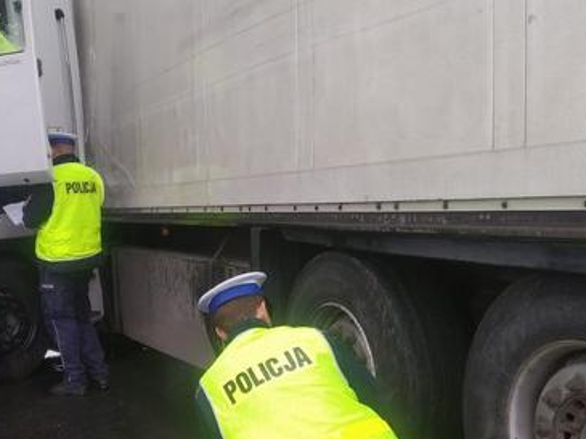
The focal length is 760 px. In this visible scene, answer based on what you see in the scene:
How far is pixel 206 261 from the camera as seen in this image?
15.3ft

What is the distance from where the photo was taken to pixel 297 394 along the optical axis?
234cm

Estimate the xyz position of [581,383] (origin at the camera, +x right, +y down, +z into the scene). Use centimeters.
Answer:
(83, 48, 230)

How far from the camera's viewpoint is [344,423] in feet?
7.71

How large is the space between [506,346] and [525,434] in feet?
0.95

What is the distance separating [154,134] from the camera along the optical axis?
494cm

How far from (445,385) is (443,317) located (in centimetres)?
26

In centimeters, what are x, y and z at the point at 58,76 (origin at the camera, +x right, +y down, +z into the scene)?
(-179, -109, 570)

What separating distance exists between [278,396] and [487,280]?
107cm

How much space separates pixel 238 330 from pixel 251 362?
218mm

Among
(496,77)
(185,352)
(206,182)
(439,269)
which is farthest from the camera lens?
(185,352)

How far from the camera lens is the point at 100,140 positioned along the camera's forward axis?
602 cm

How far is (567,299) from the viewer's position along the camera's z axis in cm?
227

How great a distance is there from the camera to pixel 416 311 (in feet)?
9.91

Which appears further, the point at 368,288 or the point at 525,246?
the point at 368,288

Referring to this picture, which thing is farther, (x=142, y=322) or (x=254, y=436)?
(x=142, y=322)

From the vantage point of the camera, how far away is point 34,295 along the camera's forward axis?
5.79m

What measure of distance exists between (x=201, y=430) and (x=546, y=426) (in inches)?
96.4

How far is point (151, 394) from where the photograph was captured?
17.2 ft

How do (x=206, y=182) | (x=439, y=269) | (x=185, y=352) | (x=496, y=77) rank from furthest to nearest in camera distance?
(x=185, y=352)
(x=206, y=182)
(x=439, y=269)
(x=496, y=77)

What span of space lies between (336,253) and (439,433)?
86 centimetres

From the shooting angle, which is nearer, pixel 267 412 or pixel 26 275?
pixel 267 412

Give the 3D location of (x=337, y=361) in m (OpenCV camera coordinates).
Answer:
(0.15, 0.48, 2.58)
